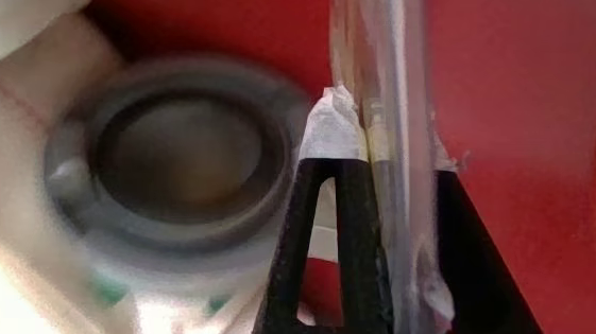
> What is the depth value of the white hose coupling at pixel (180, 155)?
I'd say 25.4 centimeters.
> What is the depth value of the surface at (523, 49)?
I'd say 22.6 centimeters.
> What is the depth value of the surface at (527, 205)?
I'd say 28.4 centimeters.
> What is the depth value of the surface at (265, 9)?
I'd say 26.0 centimeters.
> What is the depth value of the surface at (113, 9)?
I'd say 29.2 centimeters.
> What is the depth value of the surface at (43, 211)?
I'd say 25.5 centimeters.
